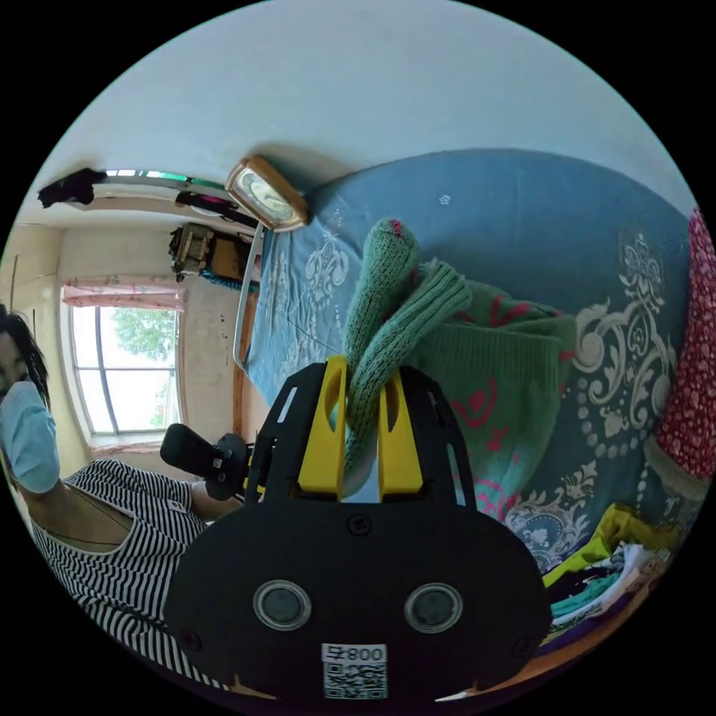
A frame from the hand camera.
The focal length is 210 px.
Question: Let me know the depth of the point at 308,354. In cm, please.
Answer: 90.9

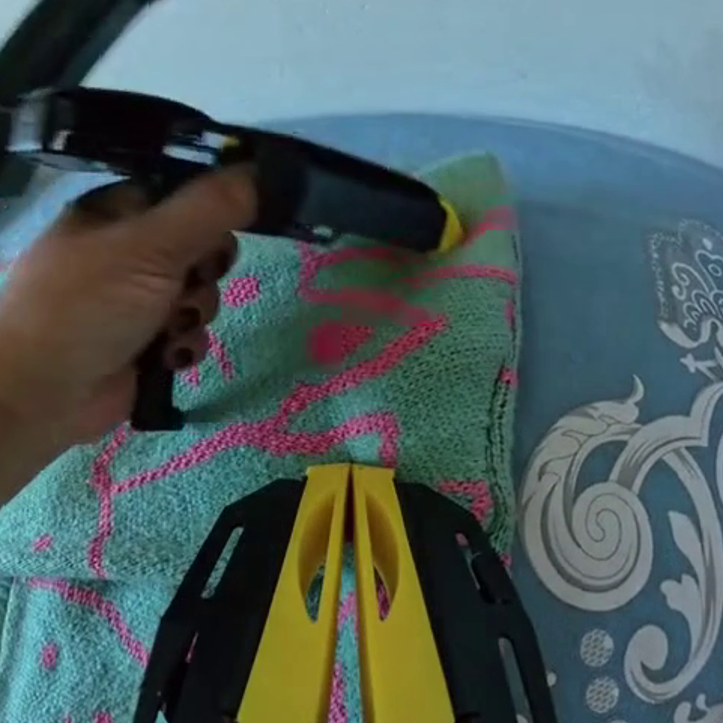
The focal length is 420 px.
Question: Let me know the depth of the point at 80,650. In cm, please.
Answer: 21.0

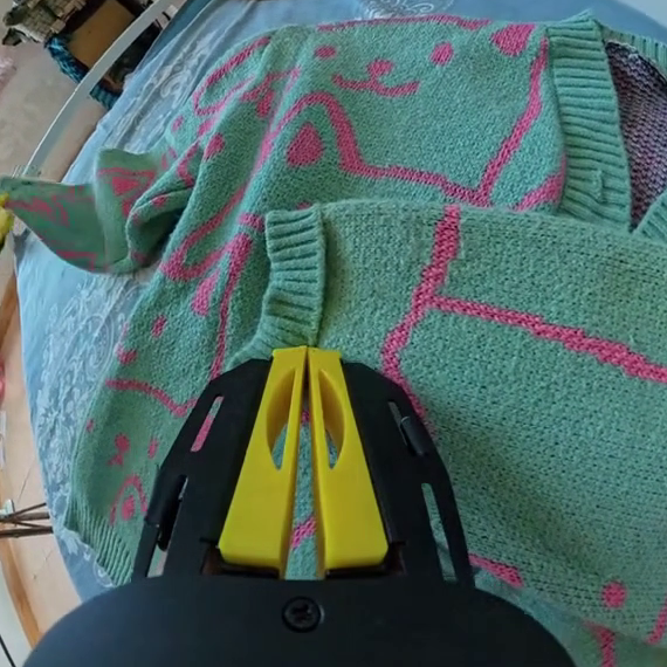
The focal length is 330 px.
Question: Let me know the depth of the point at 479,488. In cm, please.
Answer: 17.8

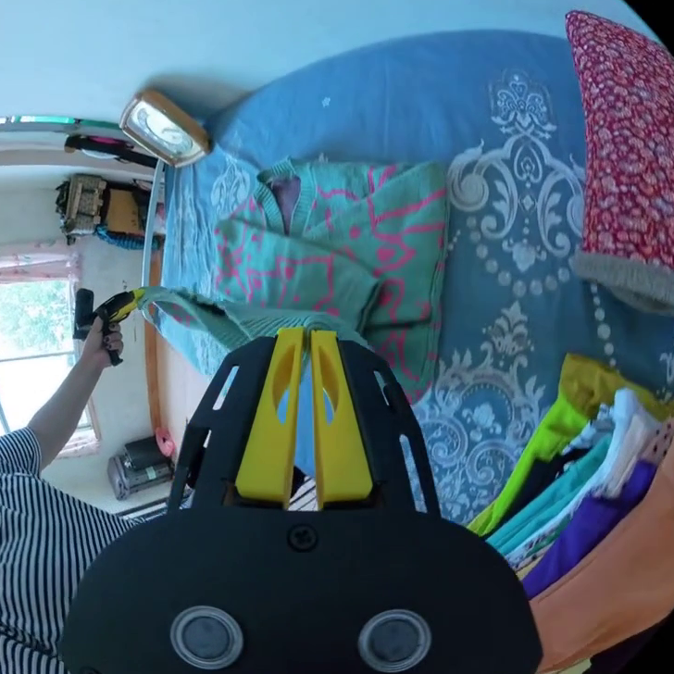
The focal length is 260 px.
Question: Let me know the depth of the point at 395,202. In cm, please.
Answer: 49.0

